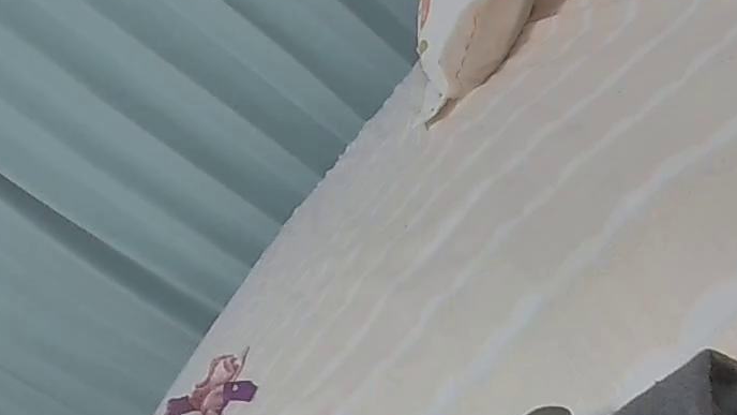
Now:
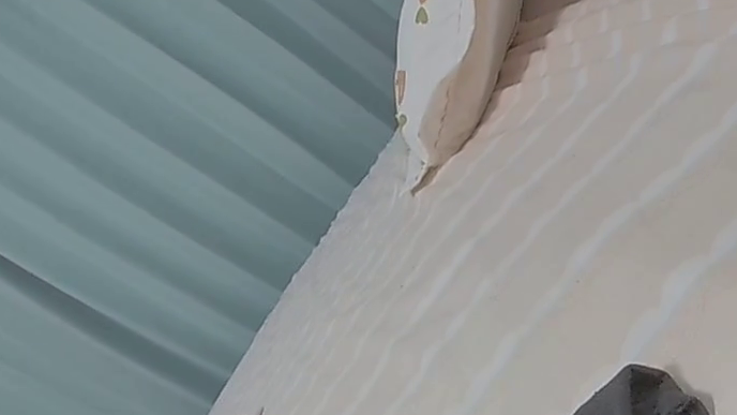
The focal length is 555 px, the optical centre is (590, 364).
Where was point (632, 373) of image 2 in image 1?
[710, 362]
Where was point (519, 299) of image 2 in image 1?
[545, 250]
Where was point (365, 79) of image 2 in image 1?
[388, 12]
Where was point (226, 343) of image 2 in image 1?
[219, 276]
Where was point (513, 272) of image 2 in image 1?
[540, 218]
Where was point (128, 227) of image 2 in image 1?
[128, 149]
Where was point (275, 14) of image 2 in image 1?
out of view
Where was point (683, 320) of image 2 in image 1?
out of view
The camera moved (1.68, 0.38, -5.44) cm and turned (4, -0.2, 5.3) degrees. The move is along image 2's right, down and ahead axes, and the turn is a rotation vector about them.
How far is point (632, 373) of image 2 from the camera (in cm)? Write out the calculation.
Same point in image 1: (710, 362)
Lens distortion: small
Without the rotation = (710, 362) rotated by (-4, 0.2, -5.3) degrees = (713, 390)
Parallax in x = 713 - 632 = 81 px
Pixels from centre = 713 - 590 = 123 px
Depth = (focal length * move right - pixels from centre * move ahead) / parallax = (555 * 1.68 - 123 * (-5.44)) / 81 = (932.4 - (-669.12)) / 81 = 1601.52 / 81 = 19.8 cm
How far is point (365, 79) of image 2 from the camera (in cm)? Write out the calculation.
Same point in image 1: (388, 12)
Lens distortion: too large to triangulate
Estimated depth ≈ 139.8 cm
